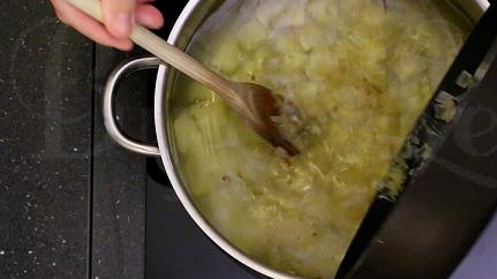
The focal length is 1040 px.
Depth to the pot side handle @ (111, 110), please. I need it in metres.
Roughly 0.763 metres.
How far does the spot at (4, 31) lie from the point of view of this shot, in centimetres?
87.5 centimetres, roughly.
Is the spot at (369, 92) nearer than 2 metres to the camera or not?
Yep
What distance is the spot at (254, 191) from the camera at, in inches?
Maybe 32.1 inches.
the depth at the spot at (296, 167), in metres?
It's 0.816 metres away.
